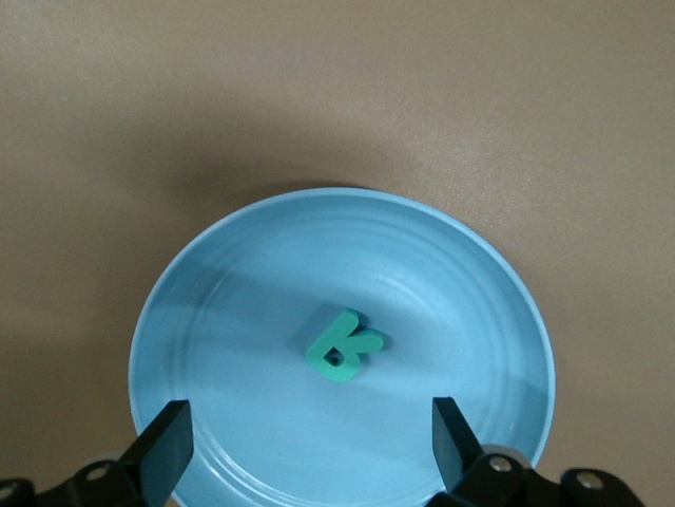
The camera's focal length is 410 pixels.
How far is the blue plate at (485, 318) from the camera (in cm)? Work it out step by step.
True size ≈ 18.8 cm
Opposite edges: (132, 347), (551, 347)
Apparent size = 551 - 132 = 419 px
Depth = focal length · true size / apparent size = 410 · 18.8 / 419 = 18.4 cm
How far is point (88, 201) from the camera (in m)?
0.197
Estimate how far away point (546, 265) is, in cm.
19.8
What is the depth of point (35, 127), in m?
0.191
